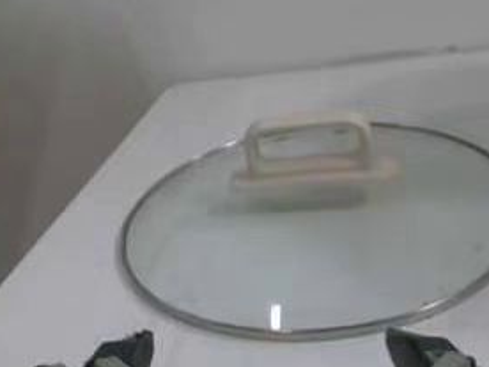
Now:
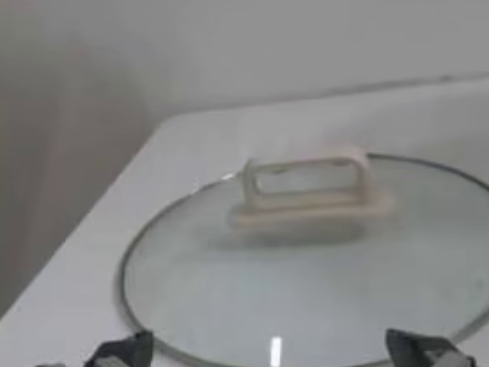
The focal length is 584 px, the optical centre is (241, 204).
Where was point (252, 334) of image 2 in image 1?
[254, 296]
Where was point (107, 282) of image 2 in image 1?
[108, 248]
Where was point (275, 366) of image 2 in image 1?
[276, 327]
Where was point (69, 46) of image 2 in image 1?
[70, 14]
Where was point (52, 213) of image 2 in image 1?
[53, 183]
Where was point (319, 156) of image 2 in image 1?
[322, 121]
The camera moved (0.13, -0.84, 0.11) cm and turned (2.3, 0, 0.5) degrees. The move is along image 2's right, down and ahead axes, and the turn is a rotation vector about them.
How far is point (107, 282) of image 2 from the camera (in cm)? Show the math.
In image 1: (108, 248)
Lens distortion: small
Without the rotation = (108, 248) rotated by (-2.3, 0, -0.5) degrees = (108, 273)
Disparity in y = 273 - 282 = -9 px, too small to triangulate
Depth by eye ≈ 42.2 cm
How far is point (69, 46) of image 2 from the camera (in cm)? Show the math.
In image 1: (70, 14)
Lens distortion: small
Without the rotation = (70, 14) rotated by (-2.3, 0, -0.5) degrees = (71, 41)
Disparity in y = 41 - 46 = -5 px, too small to triangulate
Depth by eye ≈ 75.9 cm
